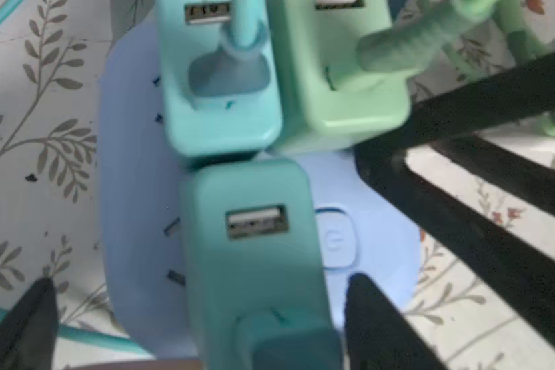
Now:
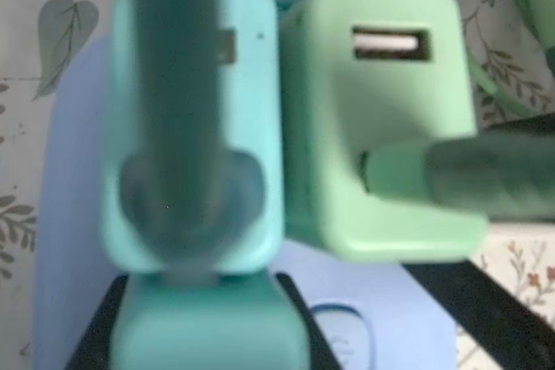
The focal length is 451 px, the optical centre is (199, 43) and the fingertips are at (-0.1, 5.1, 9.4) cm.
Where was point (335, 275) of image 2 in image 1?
[327, 186]
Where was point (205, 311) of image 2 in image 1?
[246, 167]
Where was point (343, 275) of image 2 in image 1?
[332, 186]
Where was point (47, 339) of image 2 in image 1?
[114, 226]
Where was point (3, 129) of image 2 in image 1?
[82, 77]
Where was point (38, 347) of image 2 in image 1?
[107, 237]
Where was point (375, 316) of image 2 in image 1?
[357, 216]
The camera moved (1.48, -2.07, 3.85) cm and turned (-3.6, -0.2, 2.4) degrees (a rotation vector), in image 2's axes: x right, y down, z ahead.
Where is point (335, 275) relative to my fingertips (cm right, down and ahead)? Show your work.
Match in image 1: (327, 186)
Lens distortion: small
With the camera's turn undone = (327, 186) rotated by (3.6, 0.2, -2.4) degrees = (332, 150)
Parallax in y = 150 - 275 = -125 px
Pixels from centre = 150 - 43 = 107 px
Depth = (focal length * move down - pixels from centre * move ahead) / parallax = (451 * (-2.07) - 107 * 3.85) / (-125) = (-933.57 - 411.95) / (-125) = -1345.52 / (-125) = 10.8 cm
Right of the camera ~ 3.3 cm
Down from the camera ~ 5.2 cm
Offset = (right, down, depth) - fingertips = (3.3, 5.2, 10.8) - (-0.1, 5.1, 9.4) = (3.4, 0.1, 1.4) cm
Would closing now pinch that exact spot? maybe
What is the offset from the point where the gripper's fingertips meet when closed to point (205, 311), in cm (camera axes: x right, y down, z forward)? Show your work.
Match in image 1: (246, 167)
Lens distortion: small
With the camera's turn undone = (246, 167) rotated by (3.6, 0.2, -2.4) degrees = (251, 135)
Parallax in y = 135 - 311 = -176 px
Pixels from centre = 135 - 43 = 92 px
Depth = (focal length * move down - pixels from centre * move ahead) / parallax = (451 * (-2.07) - 92 * 3.85) / (-176) = (-933.57 - 354.2) / (-176) = -1287.77 / (-176) = 7.3 cm
Right of the camera ~ 0.1 cm
Down from the camera ~ 4.1 cm
Offset = (right, down, depth) - fingertips = (0.1, 4.1, 7.3) - (-0.1, 5.1, 9.4) = (0.2, -1.0, -2.1) cm
Would closing now pinch that exact spot? no
